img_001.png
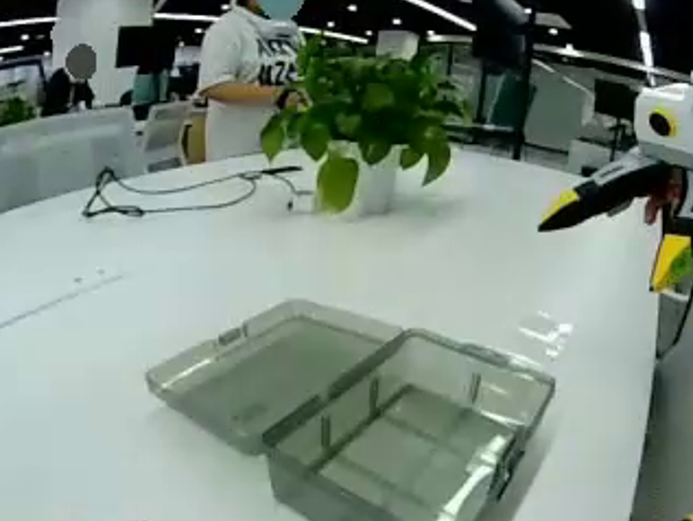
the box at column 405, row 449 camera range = 275 mm.
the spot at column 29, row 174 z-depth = 947 mm.
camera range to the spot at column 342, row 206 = 737 mm.
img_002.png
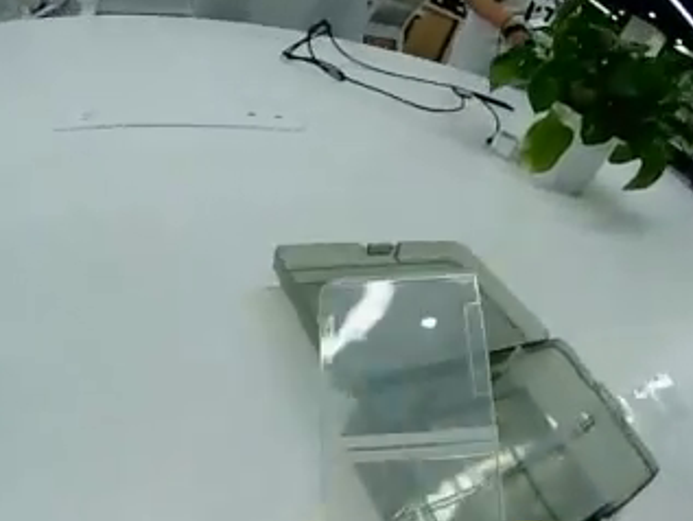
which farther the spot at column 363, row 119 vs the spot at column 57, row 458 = The spot at column 363, row 119.
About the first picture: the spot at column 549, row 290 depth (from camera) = 538 mm.
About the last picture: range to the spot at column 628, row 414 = 311 mm.
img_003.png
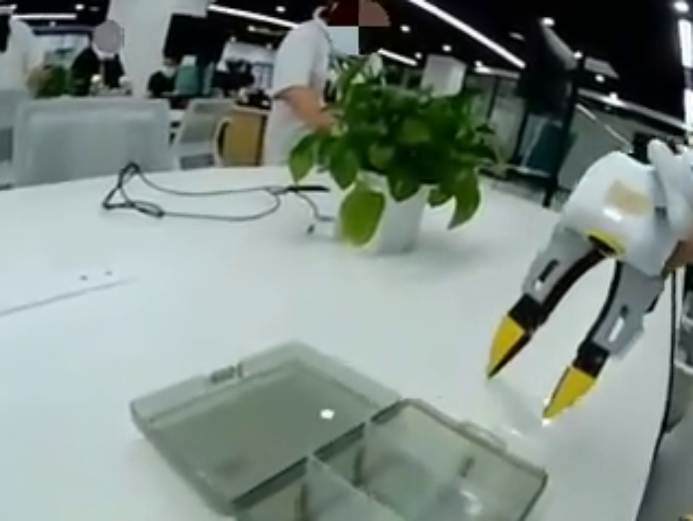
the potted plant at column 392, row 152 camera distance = 688 mm.
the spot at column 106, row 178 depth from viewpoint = 1018 mm.
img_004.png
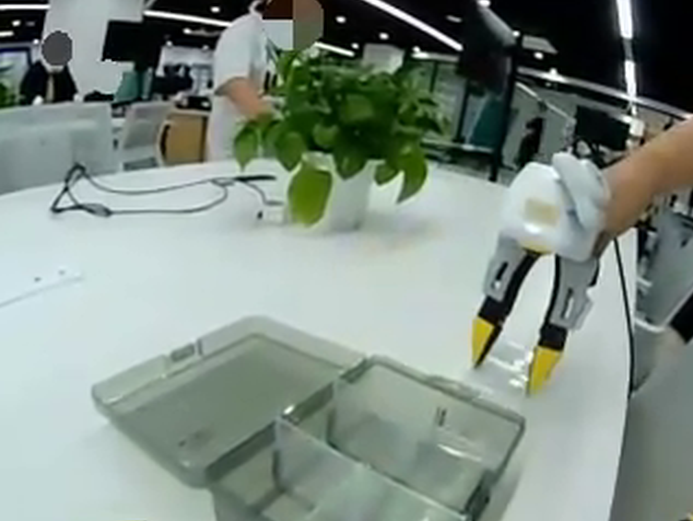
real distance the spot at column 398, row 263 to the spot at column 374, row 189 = 590 mm.
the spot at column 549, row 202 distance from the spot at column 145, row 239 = 548 mm.
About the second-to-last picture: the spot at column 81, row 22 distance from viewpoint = 4713 mm.
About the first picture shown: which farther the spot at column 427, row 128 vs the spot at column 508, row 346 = The spot at column 427, row 128.
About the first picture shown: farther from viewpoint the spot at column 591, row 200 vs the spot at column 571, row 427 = The spot at column 591, row 200.
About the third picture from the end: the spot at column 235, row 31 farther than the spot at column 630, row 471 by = 659 mm.
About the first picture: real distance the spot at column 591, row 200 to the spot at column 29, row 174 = 1185 mm.
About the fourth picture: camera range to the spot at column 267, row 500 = 229 mm.
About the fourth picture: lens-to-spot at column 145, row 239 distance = 632 mm.
